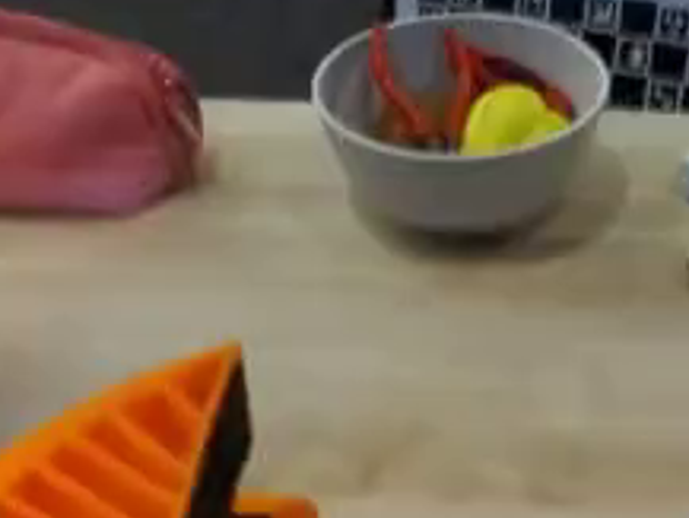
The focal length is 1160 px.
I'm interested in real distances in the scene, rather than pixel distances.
Query: What is the distance between pixel x=303, y=39 and pixel x=515, y=468, measured point to point? Reply in plain English.
Result: They're about 240.6 cm apart.
Query: How far away from the viewer does pixel x=560, y=144 sit? Reply in plain English.
Result: The camera is 54.2 cm from pixel x=560, y=144.
Query: Can you tell how far pixel x=303, y=39 is from the camera? Reply in plain English.
Result: That's 279.8 cm.
Query: depth from camera for pixel x=14, y=90
Reply in plain English.
Result: Estimated at 63.5 cm.
Query: I need the actual distance from pixel x=560, y=144 to pixel x=239, y=23, not the on-screen one. Reply in plain English.
Result: About 243.8 cm.
Query: which one is more distant pixel x=255, y=236 or pixel x=252, y=46
Reply in plain English.
Result: Pixel x=252, y=46 lies farther out.
Query: Please report the distance between the lens and pixel x=239, y=23. Reply in plain English.
Result: That's 290.0 cm.
Query: Find the distance between pixel x=252, y=46 and pixel x=14, y=90. Reply in plain English.
Result: 220.6 cm
